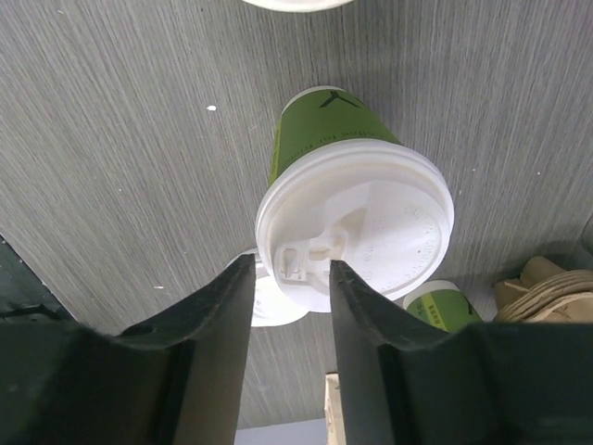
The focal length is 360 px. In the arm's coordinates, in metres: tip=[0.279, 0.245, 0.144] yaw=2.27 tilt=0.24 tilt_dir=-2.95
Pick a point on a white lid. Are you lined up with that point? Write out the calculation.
White lid: pixel (365, 203)
Where the gripper would land: (290, 259)
Gap right in the image ≈ 0.030 m
Gap up in the image ≈ 0.025 m
Image right, in the arm's axes = (cos(yaw), sin(yaw)) = (cos(2.27), sin(2.27)) = (-0.644, 0.765)
Image up, in the arm's axes = (-sin(yaw), cos(yaw)) = (-0.765, -0.644)
Move = gap right * image right + gap up * image up = 0.030 * (-0.644, 0.765) + 0.025 * (-0.765, -0.644) = (-0.038, 0.007) m
New position = tip + move = (0.279, 0.245) + (-0.038, 0.007) = (0.241, 0.252) m
Distance to move = sqrt((-0.038)^2 + 0.007^2) = 0.039 m
Lined up (within 0.02 m)? 0.039 >= 0.02, so no
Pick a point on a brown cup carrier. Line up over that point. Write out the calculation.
Brown cup carrier: pixel (548, 294)
Where the gripper would land: (290, 259)
Gap right in the image ≈ 0.232 m
Gap up in the image ≈ -0.133 m
Image right, in the arm's axes = (cos(yaw), sin(yaw)) = (cos(2.27), sin(2.27)) = (-0.644, 0.765)
Image up, in the arm's axes = (-sin(yaw), cos(yaw)) = (-0.765, -0.644)
Move = gap right * image right + gap up * image up = 0.232 * (-0.644, 0.765) + (-0.133) * (-0.765, -0.644) = (-0.048, 0.263) m
New position = tip + move = (0.279, 0.245) + (-0.048, 0.263) = (0.231, 0.508) m
Distance to move = sqrt((-0.048)^2 + 0.263^2) = 0.267 m
Already lined up (within 0.02 m)? 0.267 >= 0.02, so no
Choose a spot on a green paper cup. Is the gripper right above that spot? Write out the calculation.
Green paper cup: pixel (437, 301)
Where the gripper would land: (290, 259)
Gap right in the image ≈ 0.151 m
Gap up in the image ≈ -0.166 m
Image right, in the arm's axes = (cos(yaw), sin(yaw)) = (cos(2.27), sin(2.27)) = (-0.644, 0.765)
Image up, in the arm's axes = (-sin(yaw), cos(yaw)) = (-0.765, -0.644)
Move = gap right * image right + gap up * image up = 0.151 * (-0.644, 0.765) + (-0.166) * (-0.765, -0.644) = (0.030, 0.222) m
New position = tip + move = (0.279, 0.245) + (0.030, 0.222) = (0.309, 0.467) m
Distance to move = sqrt(0.030^2 + 0.222^2) = 0.224 m
Lined up (within 0.02 m)? 0.224 >= 0.02, so no
